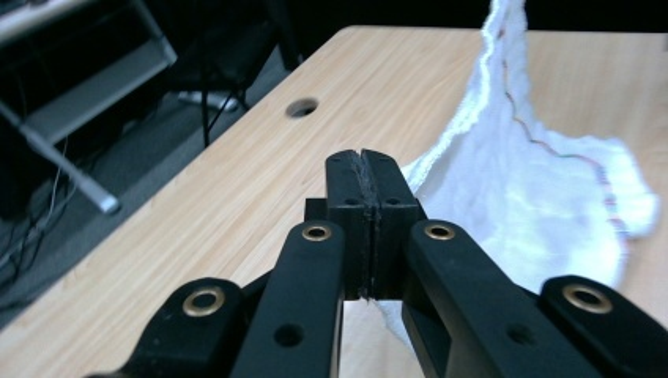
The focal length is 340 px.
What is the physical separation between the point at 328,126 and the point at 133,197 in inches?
57.84

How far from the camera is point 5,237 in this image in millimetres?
1607

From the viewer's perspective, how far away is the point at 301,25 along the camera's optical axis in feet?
4.448

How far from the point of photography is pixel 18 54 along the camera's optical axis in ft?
5.029

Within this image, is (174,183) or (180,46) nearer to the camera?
(174,183)

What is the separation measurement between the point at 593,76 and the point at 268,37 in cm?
123.3

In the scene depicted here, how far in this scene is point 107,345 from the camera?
1.005 ft

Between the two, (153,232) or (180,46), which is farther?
(180,46)

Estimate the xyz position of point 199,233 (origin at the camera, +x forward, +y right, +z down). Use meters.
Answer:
(0.375, -0.148, 0.049)

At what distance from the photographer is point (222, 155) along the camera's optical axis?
0.467 meters

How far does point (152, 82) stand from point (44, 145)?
754 mm

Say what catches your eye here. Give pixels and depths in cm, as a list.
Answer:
- cloth (522, 175): 29.9 cm

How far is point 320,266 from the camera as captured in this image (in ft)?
0.217

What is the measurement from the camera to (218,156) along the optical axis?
1.536ft

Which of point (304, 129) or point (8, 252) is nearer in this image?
point (304, 129)

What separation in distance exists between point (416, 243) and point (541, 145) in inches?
11.96

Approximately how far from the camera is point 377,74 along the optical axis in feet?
1.679

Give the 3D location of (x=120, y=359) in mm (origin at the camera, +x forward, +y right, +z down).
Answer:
(294, -185, 148)
